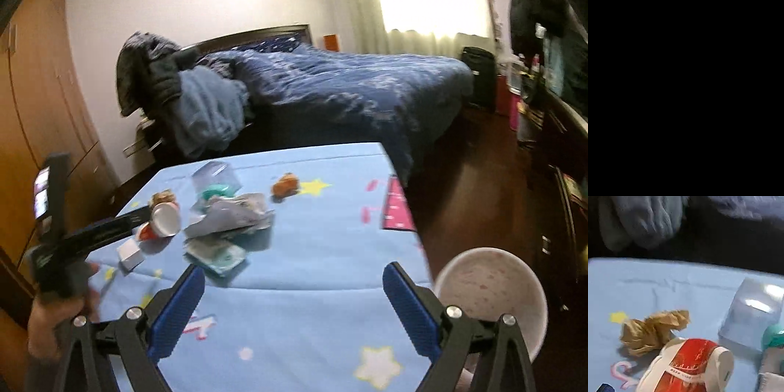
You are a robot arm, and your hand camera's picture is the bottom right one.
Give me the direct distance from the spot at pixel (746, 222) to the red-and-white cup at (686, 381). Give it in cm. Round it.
It comes to 61 cm.
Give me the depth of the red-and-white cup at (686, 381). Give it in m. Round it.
Somewhere near 0.14 m.
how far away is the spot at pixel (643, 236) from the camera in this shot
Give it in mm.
I'd estimate 615 mm.
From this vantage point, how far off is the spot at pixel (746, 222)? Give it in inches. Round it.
That's 25 in.
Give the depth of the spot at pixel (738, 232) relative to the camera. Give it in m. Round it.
Its depth is about 0.69 m.
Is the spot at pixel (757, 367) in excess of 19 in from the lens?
No
